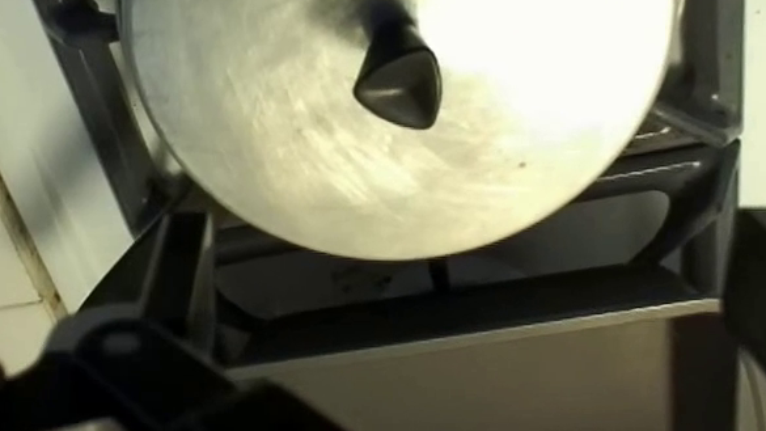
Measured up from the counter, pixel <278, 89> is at 10.1 cm.
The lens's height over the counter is 33.3 cm.
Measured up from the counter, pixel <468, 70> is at 10.3 cm.
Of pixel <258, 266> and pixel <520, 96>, pixel <258, 266> is lower.
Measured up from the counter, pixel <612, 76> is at 10.1 cm.
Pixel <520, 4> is 10.1 cm above the counter.
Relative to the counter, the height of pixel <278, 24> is 9.9 cm.
